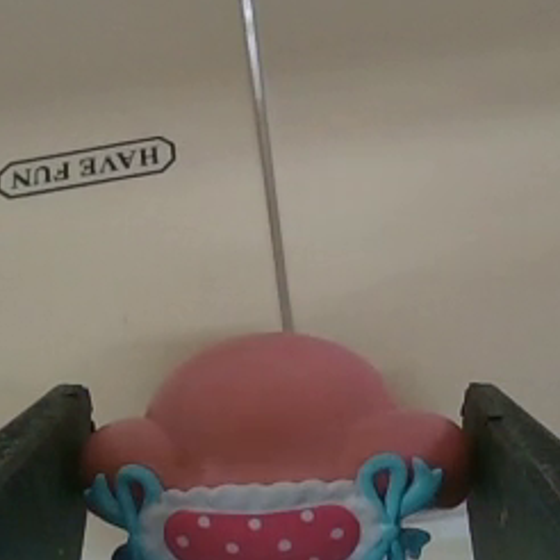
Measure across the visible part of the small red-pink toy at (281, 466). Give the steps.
Physical size ≈ 5.6 cm
Edges: (85, 466), (467, 466)
Size in pixels = 467 - 85 = 382 px
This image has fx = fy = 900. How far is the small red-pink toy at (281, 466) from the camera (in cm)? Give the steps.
Distance from the camera = focal length * physical size / size in pixels = 900 * 5.6 / 382 = 13.2 cm
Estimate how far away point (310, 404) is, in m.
0.138
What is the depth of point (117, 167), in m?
0.202
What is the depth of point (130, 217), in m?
0.197
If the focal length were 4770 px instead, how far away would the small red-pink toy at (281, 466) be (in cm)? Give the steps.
Distance from the camera = focal length * physical size / size in pixels = 4770 * 5.6 / 382 = 69.9 cm
